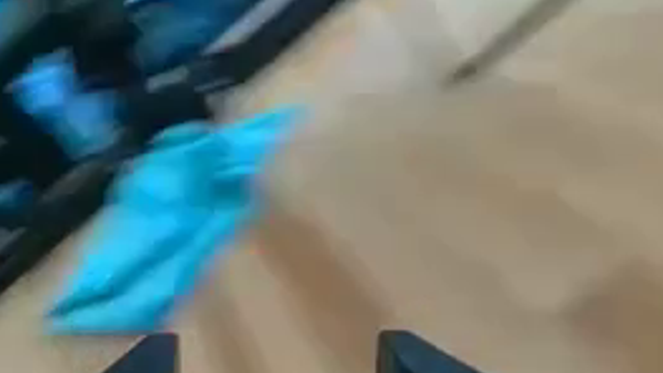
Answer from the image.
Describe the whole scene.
A bright blue, cloth-like item lies on a tan, wood-like surface, beside a dark structure with blue shapes in the upper left. Two dark gripper tips show at the bottom edge, and a thin dark stick-like shape is at the upper right. The whole picture is blurred.

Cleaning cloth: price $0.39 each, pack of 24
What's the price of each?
$0.39

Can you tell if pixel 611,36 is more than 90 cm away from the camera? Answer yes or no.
No

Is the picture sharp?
No, it's very blurry.

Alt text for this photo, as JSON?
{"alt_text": "Blurry view of a bright blue cloth-like item on a tan surface, with gripper tips at the bottom edge"}

